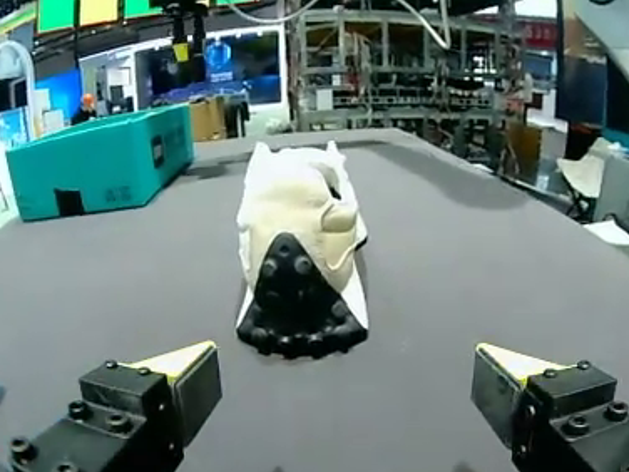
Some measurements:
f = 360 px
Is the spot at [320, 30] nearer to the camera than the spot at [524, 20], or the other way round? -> the spot at [320, 30]
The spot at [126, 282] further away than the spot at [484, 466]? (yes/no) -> yes
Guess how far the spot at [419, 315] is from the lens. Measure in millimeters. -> 257 mm
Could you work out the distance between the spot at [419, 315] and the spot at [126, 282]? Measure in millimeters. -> 282 mm
